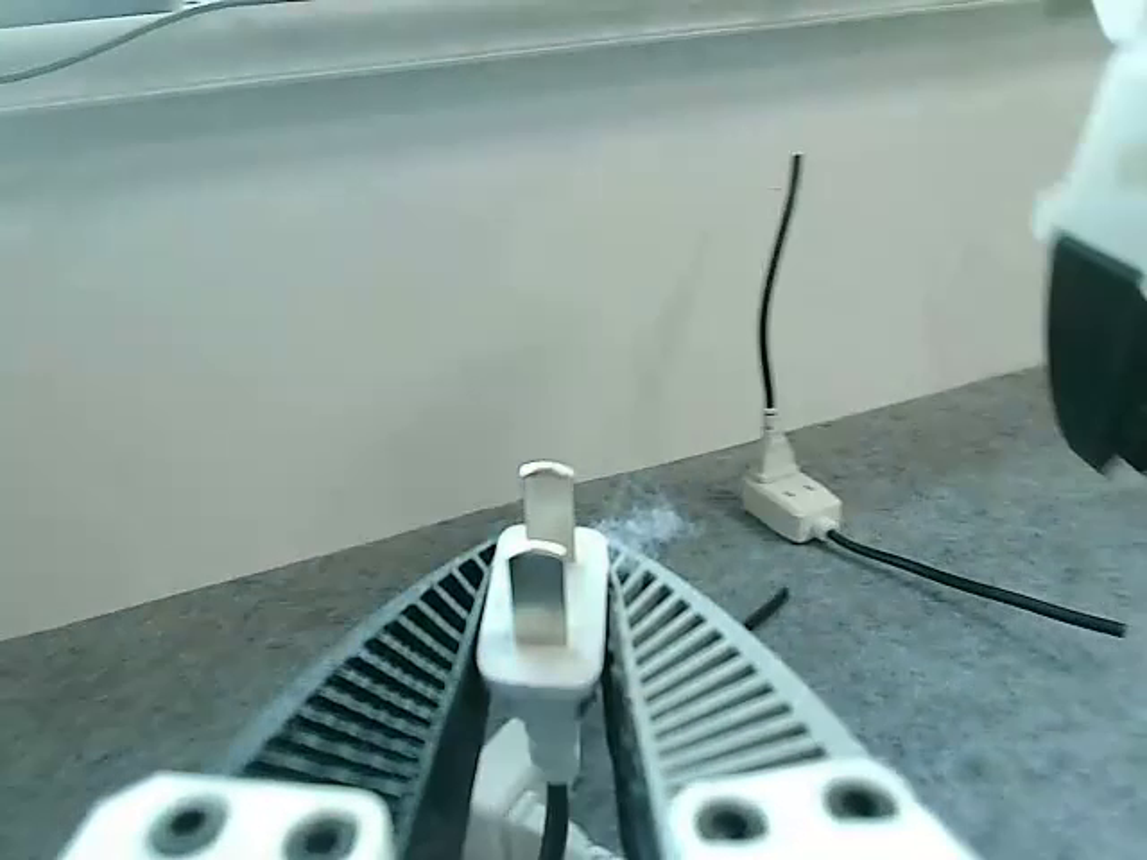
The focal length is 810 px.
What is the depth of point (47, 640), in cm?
41.1
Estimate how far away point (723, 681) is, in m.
0.094
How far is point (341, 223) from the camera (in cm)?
41.1
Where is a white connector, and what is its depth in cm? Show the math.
Pixel: (782, 497)
Edges: (745, 509), (799, 470)
Span in pixels = √((799 - 745)² + (509 - 470)²) = 67 px
Physical span ≈ 3.7 cm
Depth = focal length × physical span / span in pixels = 810 × 3.7 / 67 = 44.7 cm
